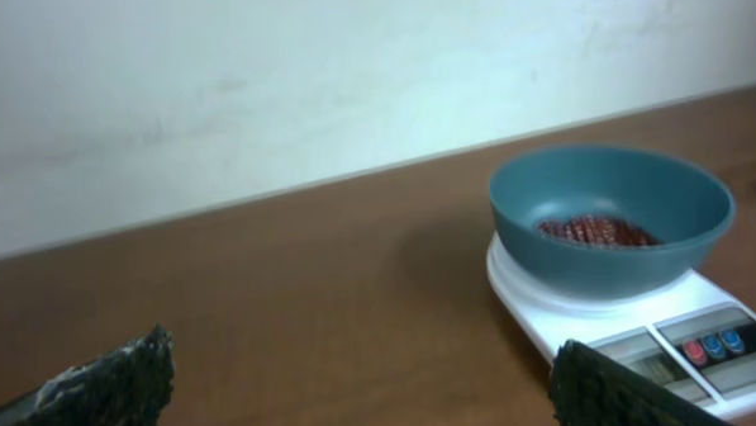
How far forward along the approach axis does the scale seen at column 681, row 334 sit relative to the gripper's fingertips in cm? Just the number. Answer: 15.5
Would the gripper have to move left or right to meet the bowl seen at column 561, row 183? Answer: right
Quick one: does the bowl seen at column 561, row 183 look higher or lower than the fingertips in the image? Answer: Higher
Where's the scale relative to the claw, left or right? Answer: right
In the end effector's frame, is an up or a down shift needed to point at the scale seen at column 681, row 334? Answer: down
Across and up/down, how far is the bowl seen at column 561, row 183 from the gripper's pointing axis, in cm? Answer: 18.7 to the right and 7.5 down
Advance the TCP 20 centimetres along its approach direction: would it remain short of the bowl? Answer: Yes
